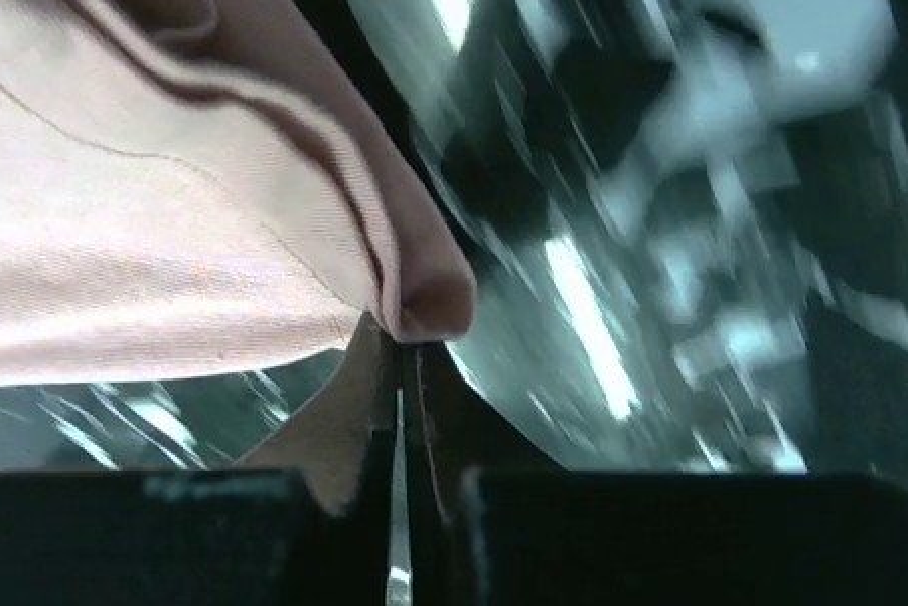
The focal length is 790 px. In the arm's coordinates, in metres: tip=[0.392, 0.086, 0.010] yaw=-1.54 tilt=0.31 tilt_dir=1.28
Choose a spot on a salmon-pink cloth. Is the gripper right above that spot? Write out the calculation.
Salmon-pink cloth: at (63, 145)
Where the gripper would land: (405, 318)
Error right in the image ≈ -0.054 m
Error up in the image ≈ 0.040 m
Image right, in the arm's axes = (cos(yaw), sin(yaw)) = (cos(-1.54), sin(-1.54)) = (0.031, -1.000)
Image up, in the arm's axes = (-sin(yaw), cos(yaw)) = (1.000, 0.031)
Move = error right × image right + error up × image up = -0.054 × (0.031, -1.000) + 0.040 × (1.000, 0.031) = (0.038, 0.055) m
New position = tip + move = (0.392, 0.086) + (0.038, 0.055) = (0.430, 0.141) m
Length of the move = √(0.038² + 0.055²) = 0.067 m
Lined up (within 0.02 m)? 0.067 ≥ 0.02, so no
